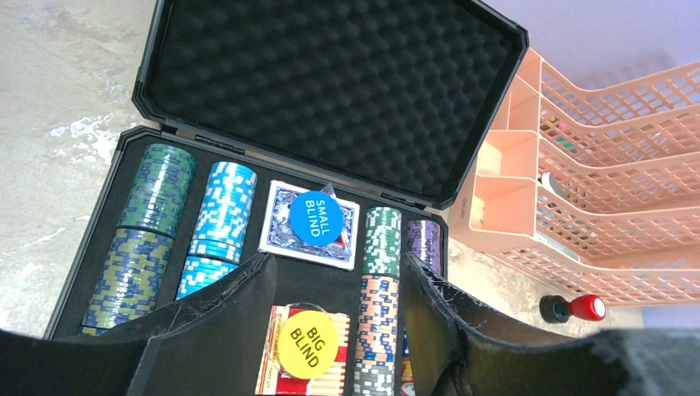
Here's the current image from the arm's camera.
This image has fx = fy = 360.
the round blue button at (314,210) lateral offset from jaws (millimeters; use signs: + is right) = -27
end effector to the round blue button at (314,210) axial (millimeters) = 121
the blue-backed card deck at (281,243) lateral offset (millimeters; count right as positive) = -56
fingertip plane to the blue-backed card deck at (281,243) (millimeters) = 96
